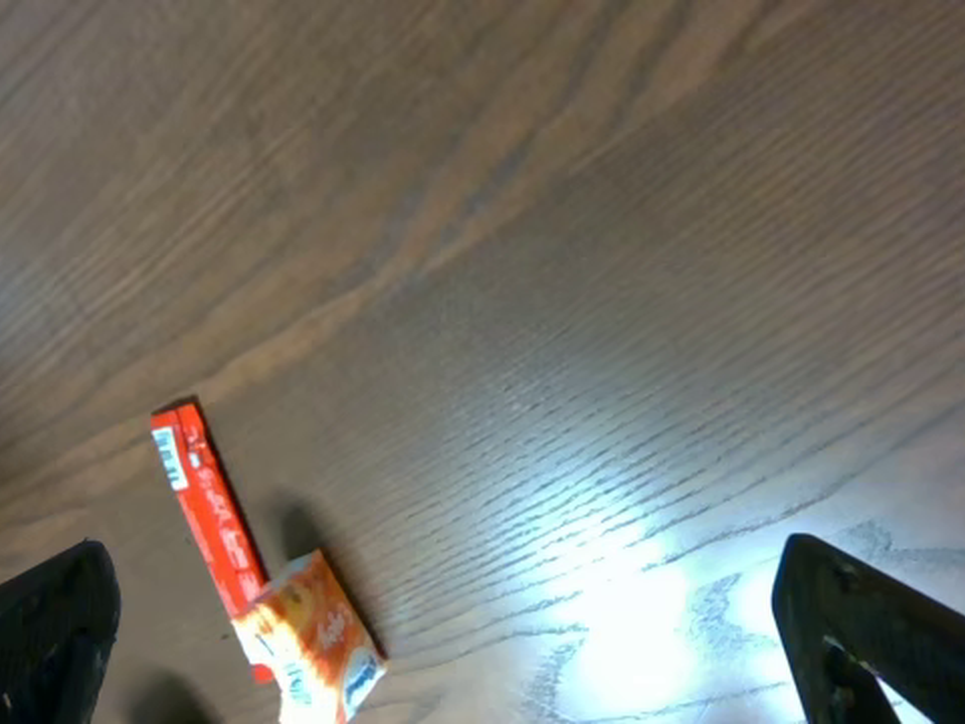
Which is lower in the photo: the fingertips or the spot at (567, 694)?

The spot at (567, 694).

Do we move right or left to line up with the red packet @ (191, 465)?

Left.

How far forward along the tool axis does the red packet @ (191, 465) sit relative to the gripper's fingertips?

211 mm.

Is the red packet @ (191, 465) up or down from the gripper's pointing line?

Down.

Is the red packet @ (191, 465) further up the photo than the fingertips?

Yes.

